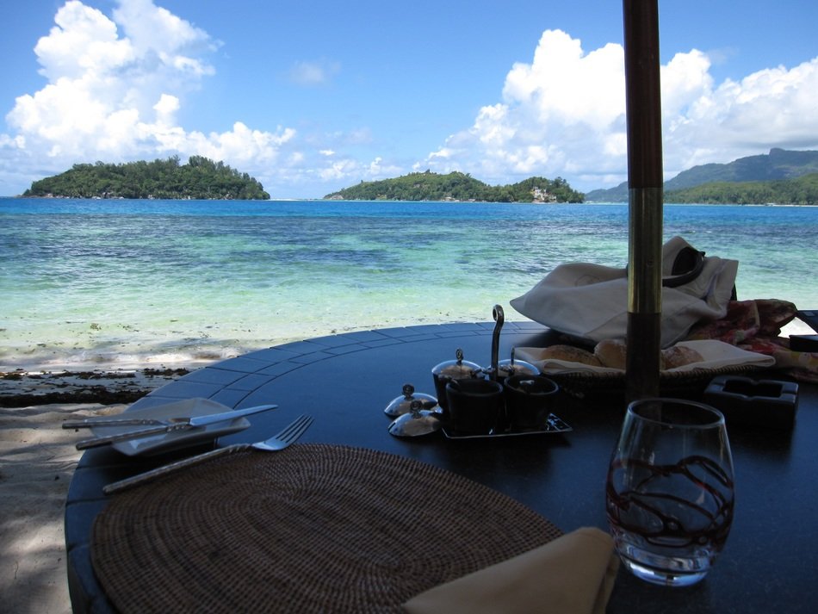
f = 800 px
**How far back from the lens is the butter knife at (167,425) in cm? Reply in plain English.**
73.3 cm from the camera.

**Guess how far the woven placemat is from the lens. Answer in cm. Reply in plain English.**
The camera is 59.2 cm from the woven placemat.

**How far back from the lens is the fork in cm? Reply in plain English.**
Approximately 71.0 cm.

